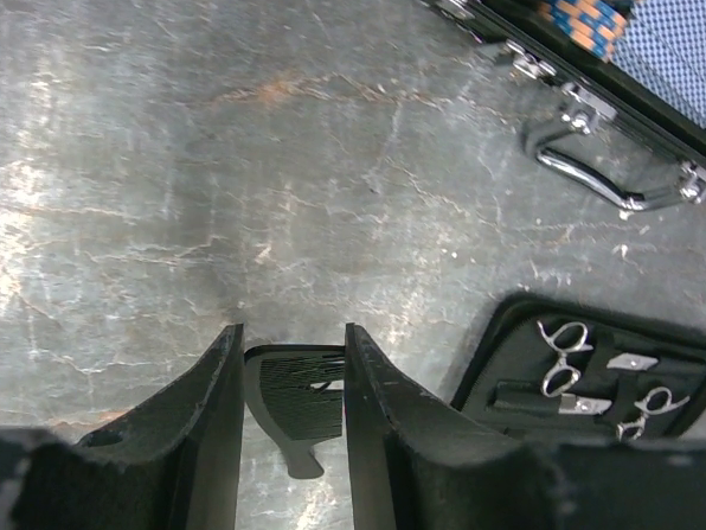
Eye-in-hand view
- From the camera, how far is the spot at column 243, row 512, in cm?
- Approximately 31.1 cm.
- What distance separates the spot at column 488, row 23 from the camera, in cm?
- About 20.9 cm from the camera.
- For this image, is the camera closer to the spot at column 185, row 238 or not, when compared with the spot at column 496, row 351? Answer yes or no.
- Yes.
